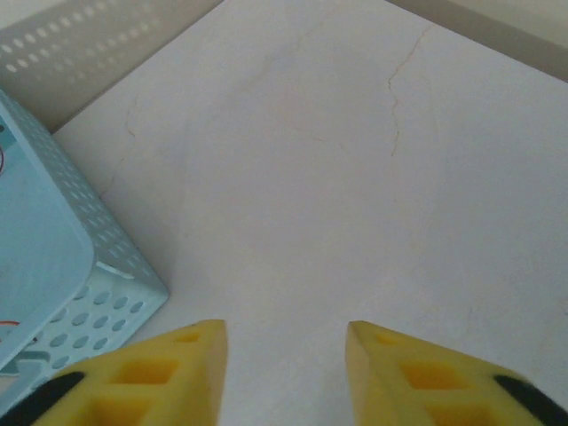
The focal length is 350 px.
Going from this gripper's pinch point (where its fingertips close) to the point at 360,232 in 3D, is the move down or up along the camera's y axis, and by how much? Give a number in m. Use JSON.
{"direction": "up", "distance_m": 0.022}

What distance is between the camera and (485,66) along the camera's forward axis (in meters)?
0.240

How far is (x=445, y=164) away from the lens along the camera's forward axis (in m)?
0.217

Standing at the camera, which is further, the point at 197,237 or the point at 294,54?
the point at 294,54

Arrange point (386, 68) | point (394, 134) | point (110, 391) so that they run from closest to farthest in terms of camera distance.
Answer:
point (110, 391)
point (394, 134)
point (386, 68)

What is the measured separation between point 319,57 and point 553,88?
166mm

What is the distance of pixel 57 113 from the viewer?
1.220ft

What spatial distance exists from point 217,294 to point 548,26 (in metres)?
0.282

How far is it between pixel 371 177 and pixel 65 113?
34.1 cm

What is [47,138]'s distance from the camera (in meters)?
0.304

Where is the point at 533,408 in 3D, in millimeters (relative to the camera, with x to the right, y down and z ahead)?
(40, 31, 56)

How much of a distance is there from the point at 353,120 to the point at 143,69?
23.1 cm

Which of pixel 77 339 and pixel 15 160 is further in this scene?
pixel 15 160

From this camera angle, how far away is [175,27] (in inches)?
15.29

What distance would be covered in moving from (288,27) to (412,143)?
17.1 centimetres

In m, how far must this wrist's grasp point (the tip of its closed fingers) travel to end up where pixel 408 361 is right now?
0.034

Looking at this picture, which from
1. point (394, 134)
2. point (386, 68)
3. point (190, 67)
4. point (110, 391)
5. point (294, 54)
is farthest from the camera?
point (190, 67)

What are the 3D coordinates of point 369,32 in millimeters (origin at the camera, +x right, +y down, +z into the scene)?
(72, -149, 285)

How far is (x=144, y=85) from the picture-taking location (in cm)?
34.0

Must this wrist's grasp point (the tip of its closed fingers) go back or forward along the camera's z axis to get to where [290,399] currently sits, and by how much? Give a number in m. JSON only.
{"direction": "forward", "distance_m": 0.091}

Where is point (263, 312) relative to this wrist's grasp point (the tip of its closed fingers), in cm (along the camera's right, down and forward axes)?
(-1.3, 2.6, 11.5)

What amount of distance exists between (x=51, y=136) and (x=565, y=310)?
0.417m

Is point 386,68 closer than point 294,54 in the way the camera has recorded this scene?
Yes

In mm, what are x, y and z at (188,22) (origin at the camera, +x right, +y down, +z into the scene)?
(-106, -216, 393)

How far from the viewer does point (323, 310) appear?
0.200m

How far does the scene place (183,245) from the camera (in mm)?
246

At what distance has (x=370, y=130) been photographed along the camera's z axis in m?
0.243
